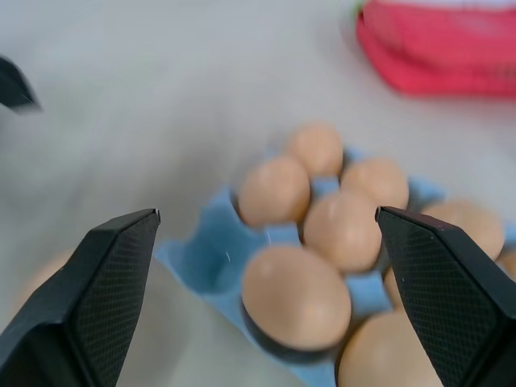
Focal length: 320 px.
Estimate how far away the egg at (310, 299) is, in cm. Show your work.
True size ≈ 4.6 cm
Edge pixels: (242, 299), (350, 299)
Size in pixels = 350 − 242 = 108 px
Depth = focal length × true size ÷ size in pixels = 320 × 4.6 ÷ 108 = 13.6 cm
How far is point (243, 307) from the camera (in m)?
0.139
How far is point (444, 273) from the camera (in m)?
0.067
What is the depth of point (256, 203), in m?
0.178
